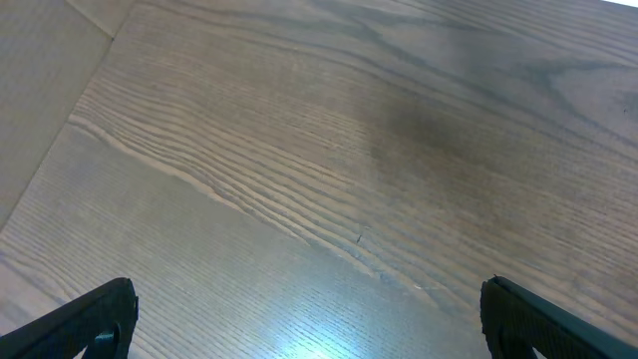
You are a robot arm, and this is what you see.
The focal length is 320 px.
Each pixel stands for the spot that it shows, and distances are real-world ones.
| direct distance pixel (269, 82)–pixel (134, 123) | 18.7 cm |
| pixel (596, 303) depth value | 27.8 cm |
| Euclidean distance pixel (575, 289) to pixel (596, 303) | 1.8 cm |
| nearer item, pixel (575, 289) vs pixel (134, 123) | Pixel (575, 289) |
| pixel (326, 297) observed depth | 32.3 cm |
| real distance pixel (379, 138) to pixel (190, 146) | 22.5 cm |
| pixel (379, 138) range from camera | 34.9 cm |
